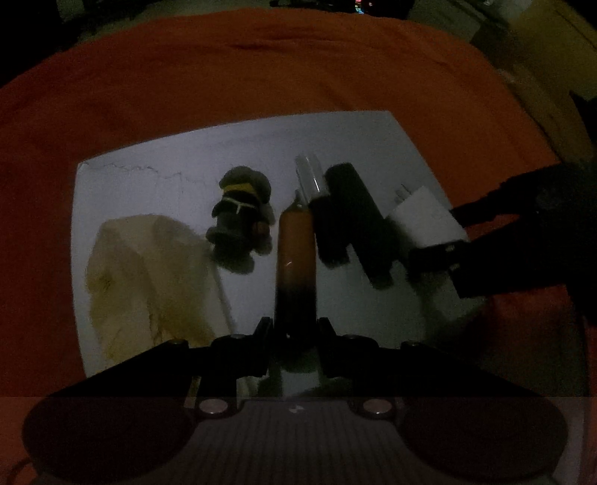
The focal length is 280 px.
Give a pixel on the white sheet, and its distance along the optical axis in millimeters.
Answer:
(149,186), 225 millimeters

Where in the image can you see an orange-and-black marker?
[296,261]

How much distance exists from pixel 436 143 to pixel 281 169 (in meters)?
0.254

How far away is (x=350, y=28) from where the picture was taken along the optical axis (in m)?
0.447

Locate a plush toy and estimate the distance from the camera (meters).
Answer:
[243,212], 0.200 meters

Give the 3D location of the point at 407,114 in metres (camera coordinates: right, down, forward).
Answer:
(0.170, -0.219, 0.358)

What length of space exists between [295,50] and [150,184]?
353mm

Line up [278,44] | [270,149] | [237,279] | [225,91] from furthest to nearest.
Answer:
[278,44], [225,91], [270,149], [237,279]

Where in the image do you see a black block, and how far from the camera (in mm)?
[351, 220], 217 mm

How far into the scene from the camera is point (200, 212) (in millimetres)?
224

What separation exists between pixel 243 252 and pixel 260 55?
356mm

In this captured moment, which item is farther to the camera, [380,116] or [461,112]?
[461,112]

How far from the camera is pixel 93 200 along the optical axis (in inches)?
8.39

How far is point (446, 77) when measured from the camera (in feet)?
1.468

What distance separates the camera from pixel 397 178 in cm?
26.7

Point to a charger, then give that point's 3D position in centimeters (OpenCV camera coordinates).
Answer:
(425, 216), at (10.9, -3.5, 21.3)

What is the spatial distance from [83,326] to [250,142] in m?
0.236

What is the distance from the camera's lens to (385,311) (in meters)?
0.217

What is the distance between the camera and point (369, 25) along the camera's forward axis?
18.58 inches

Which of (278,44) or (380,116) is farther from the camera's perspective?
(278,44)

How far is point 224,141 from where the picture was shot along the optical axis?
25.4 centimetres

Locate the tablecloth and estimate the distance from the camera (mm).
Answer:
[261,67], 347 mm

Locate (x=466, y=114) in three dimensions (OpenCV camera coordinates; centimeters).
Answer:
(32.6, -27.4, 40.3)
